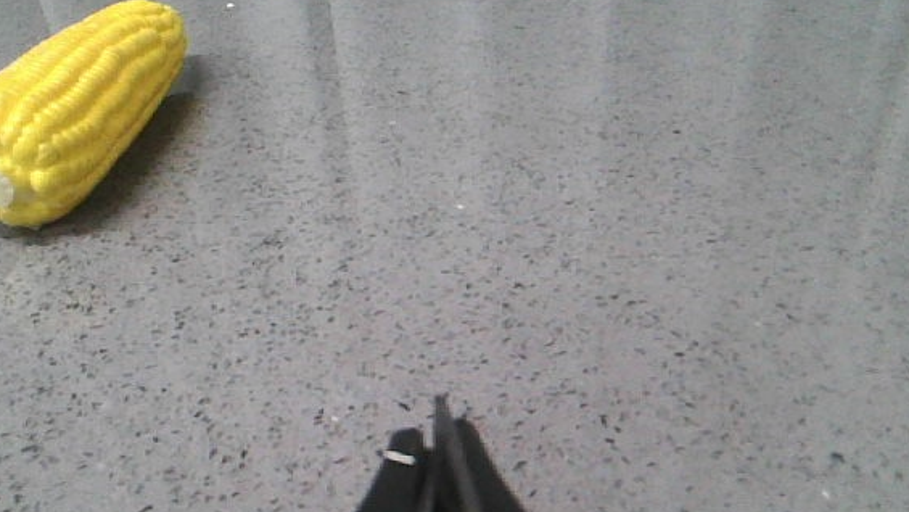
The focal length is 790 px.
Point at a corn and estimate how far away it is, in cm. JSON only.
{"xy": [29, 142], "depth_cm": 25.9}
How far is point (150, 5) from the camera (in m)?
0.369
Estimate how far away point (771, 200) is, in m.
0.273
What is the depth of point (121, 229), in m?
0.282
